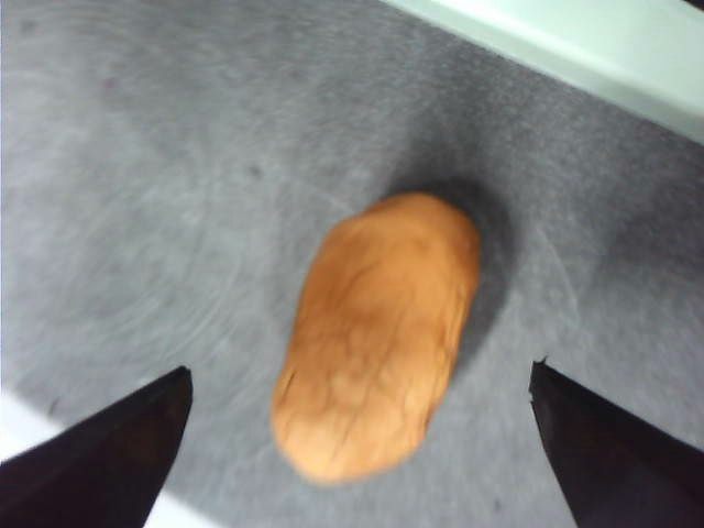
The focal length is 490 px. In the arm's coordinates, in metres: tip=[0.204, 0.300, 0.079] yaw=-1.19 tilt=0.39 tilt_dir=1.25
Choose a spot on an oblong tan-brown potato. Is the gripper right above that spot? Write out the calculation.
Oblong tan-brown potato: at (389, 286)
Spot straight below the gripper: (376, 368)
Gap right in the image ≈ 0.003 m
Gap up in the image ≈ 0.023 m
Image right, in the arm's axes = (cos(yaw), sin(yaw)) = (cos(-1.19), sin(-1.19)) = (0.372, -0.928)
Image up, in the arm's axes = (-sin(yaw), cos(yaw)) = (0.928, 0.372)
Move = gap right × image right + gap up × image up = 0.003 × (0.372, -0.928) + 0.023 × (0.928, 0.372) = (0.022, 0.006) m
Target = tip + move = (0.204, 0.300) + (0.022, 0.006) = (0.226, 0.306) m
Distance to move = √(0.022² + 0.006²) = 0.023 m
Lined up (within 0.02 m)? 0.023 ≥ 0.02, so no
